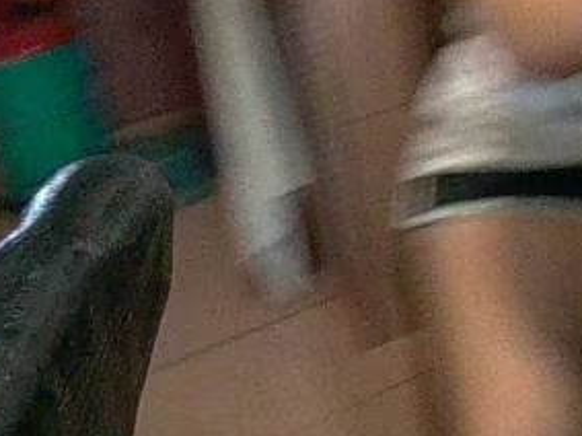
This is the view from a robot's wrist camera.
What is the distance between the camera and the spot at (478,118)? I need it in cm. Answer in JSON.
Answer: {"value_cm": 72.3}
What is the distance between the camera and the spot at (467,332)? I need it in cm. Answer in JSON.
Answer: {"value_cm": 65.6}
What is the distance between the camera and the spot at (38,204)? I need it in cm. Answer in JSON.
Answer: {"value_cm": 9.2}
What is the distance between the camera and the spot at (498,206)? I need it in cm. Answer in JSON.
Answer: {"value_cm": 69.0}
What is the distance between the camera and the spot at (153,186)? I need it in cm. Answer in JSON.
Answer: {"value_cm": 9.8}
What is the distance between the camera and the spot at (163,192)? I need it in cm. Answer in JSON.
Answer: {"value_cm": 10.1}
